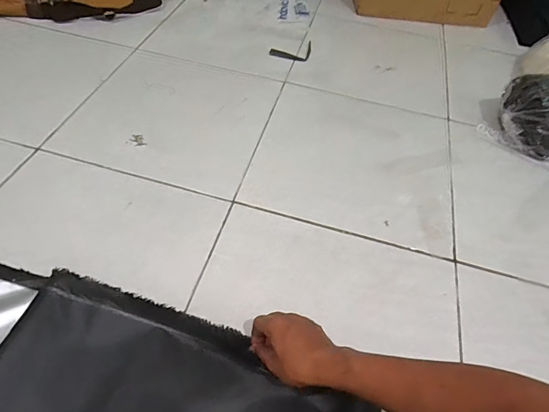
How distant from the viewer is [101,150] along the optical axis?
0.720 meters

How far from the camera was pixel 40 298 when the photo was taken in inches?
20.02

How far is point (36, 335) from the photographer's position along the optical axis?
477 millimetres

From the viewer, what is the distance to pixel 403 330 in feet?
1.851

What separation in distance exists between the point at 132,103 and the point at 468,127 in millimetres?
763

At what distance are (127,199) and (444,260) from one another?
56.6 cm

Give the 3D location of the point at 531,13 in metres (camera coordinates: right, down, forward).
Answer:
(0.785, -0.586, 1.151)

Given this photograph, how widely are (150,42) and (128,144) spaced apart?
39.2cm

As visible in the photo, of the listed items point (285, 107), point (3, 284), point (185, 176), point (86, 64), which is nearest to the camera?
point (3, 284)

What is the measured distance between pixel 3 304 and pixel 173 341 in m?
0.254

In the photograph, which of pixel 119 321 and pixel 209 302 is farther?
pixel 209 302

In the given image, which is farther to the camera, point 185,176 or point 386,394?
point 185,176

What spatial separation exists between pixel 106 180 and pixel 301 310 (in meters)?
0.420

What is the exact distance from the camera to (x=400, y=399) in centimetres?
35.5

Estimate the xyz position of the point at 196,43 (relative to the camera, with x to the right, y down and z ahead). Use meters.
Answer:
(-0.212, -0.441, 1.004)

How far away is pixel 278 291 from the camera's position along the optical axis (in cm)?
57.9

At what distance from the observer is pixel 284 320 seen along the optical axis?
45.9cm

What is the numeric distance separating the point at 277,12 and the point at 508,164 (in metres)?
0.762

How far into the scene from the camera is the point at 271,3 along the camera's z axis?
1.149 meters

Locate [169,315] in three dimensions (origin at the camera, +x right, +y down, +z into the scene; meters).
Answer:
(-0.147, 0.153, 0.513)

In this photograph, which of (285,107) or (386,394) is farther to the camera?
(285,107)

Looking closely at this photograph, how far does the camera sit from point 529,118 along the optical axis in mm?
793

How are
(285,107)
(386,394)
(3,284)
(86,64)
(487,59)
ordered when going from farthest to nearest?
(487,59) > (86,64) > (285,107) > (3,284) > (386,394)
